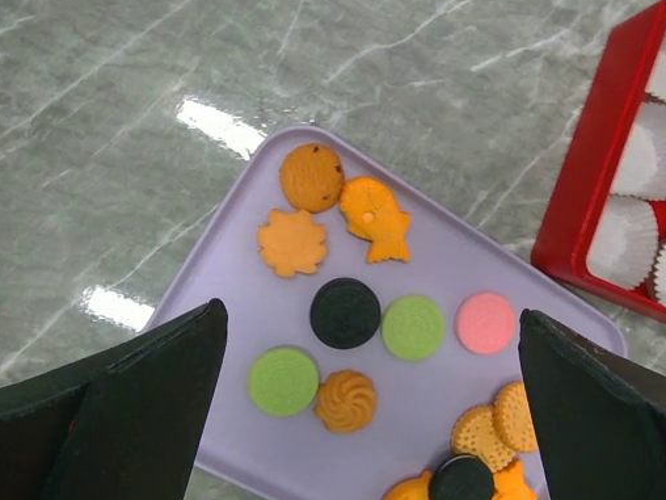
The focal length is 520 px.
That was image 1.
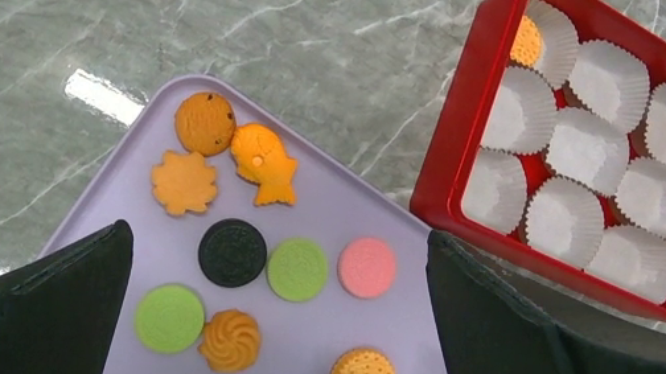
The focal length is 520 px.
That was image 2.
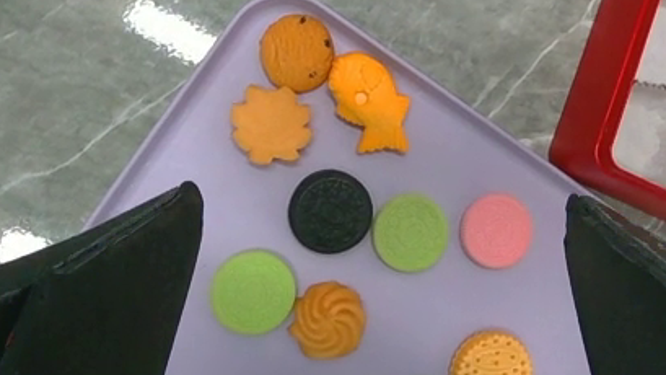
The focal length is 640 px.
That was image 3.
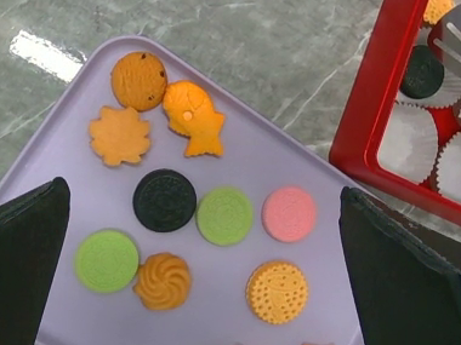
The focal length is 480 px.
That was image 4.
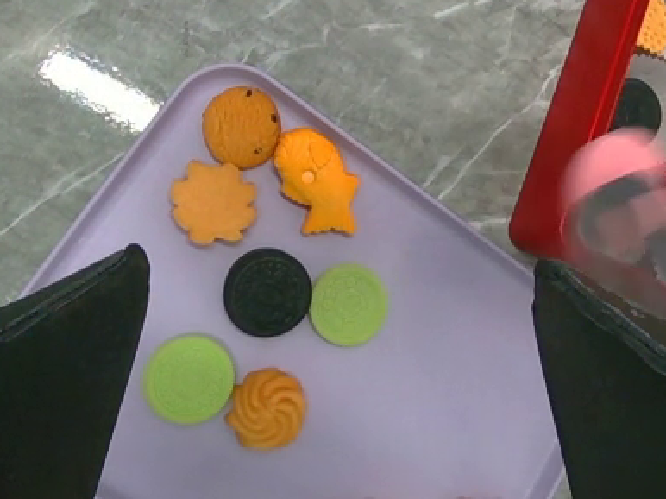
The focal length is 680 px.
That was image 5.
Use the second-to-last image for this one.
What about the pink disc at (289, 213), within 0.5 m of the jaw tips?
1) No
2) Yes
2
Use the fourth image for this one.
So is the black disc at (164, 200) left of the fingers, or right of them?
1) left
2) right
1
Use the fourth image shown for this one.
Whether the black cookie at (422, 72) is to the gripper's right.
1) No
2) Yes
2
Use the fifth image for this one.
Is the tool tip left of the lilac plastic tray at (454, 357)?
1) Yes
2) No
1
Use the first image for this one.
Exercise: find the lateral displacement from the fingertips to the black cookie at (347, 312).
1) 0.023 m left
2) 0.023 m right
1
